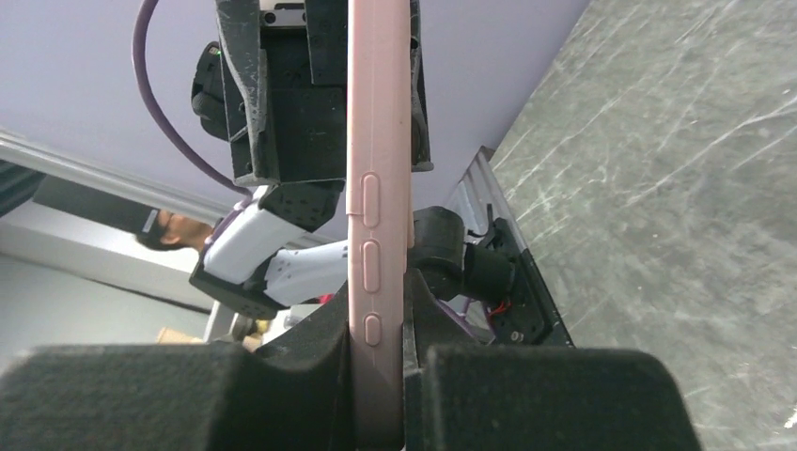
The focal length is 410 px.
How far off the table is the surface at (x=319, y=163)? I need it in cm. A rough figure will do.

approx. 27 cm

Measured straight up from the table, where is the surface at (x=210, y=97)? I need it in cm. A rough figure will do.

approx. 35 cm

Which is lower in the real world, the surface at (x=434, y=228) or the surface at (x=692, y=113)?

the surface at (x=692, y=113)

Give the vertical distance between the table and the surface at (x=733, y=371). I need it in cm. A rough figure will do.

approx. 0 cm

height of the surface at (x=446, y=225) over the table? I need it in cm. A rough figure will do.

approx. 12 cm

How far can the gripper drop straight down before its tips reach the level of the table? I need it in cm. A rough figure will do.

approx. 23 cm

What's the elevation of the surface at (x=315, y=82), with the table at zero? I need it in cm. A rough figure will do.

approx. 28 cm

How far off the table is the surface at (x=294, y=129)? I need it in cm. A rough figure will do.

approx. 29 cm

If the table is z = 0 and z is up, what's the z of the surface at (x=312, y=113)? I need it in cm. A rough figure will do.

approx. 28 cm

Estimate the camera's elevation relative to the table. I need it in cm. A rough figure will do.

approx. 28 cm

